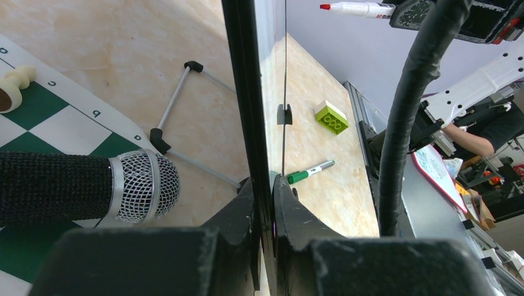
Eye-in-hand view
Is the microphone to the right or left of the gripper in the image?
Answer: left
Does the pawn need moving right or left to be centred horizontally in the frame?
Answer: right
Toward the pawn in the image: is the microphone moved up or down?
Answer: up
